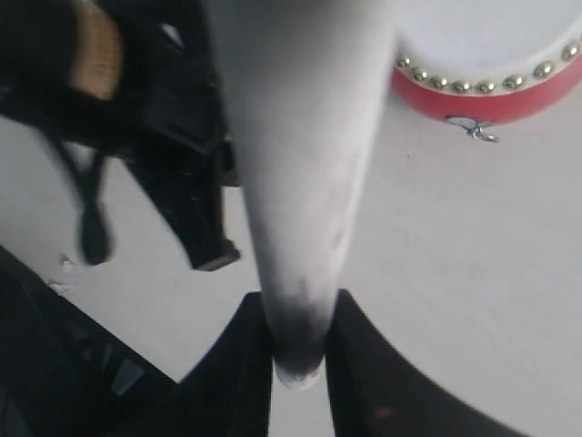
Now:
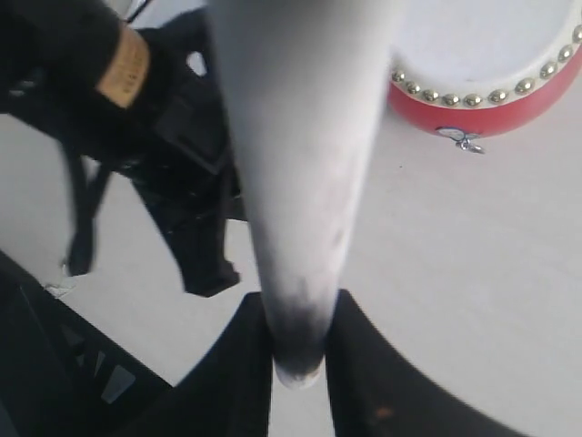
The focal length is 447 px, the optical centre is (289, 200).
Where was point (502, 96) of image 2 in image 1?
[518, 81]
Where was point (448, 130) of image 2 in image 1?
[459, 119]
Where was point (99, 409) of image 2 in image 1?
[108, 403]
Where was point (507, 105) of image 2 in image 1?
[524, 91]
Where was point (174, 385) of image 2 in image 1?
[177, 382]
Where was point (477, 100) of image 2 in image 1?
[491, 86]
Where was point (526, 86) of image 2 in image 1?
[546, 69]
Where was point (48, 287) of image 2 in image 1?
[51, 284]
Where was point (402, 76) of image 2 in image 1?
[407, 60]
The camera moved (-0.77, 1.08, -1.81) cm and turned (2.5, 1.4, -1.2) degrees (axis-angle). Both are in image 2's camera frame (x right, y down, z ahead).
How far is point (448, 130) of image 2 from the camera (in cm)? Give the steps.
Same point in image 1: (459, 119)
Lens distortion: small
With the camera's turn undone = (459, 119) rotated by (-2.5, -1.4, 1.2) degrees = (447, 143)
Disparity in y = 143 − 130 = 13 px
Pixels from centre = 143 − 200 = -57 px
Depth = (focal length × move down − pixels from centre × move ahead) ÷ disparity = (447 × 1.08 − (-57) × (-1.81)) ÷ 13 = (482.76 − 103.17) ÷ 13 = 379.59 ÷ 13 = 29.2 cm
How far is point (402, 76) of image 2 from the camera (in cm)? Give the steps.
Same point in image 1: (407, 60)
Lens distortion: small
With the camera's turn undone = (407, 60) rotated by (-2.5, -1.4, 1.2) degrees = (397, 84)
Disparity in y = 84 − 76 = 8 px, too small to triangulate
Estimated depth ≈ 27.0 cm
